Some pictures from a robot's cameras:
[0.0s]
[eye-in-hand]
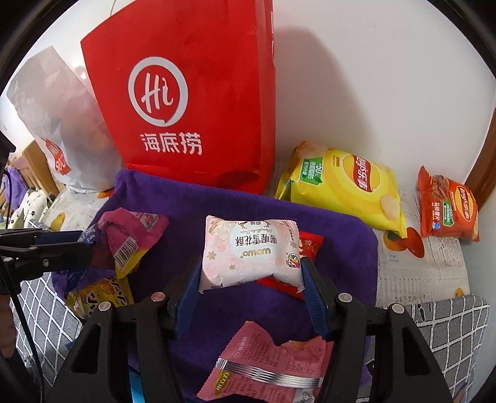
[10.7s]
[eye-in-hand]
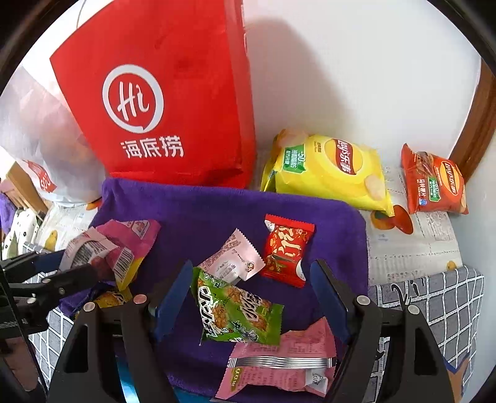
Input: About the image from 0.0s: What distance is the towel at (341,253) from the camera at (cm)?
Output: Roughly 18.0 cm.
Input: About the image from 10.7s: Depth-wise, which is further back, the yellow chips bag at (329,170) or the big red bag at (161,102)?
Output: The yellow chips bag.
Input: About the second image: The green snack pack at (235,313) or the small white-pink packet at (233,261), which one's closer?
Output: The green snack pack.
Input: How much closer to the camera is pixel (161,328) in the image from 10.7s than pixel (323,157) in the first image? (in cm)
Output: 16.9 cm.
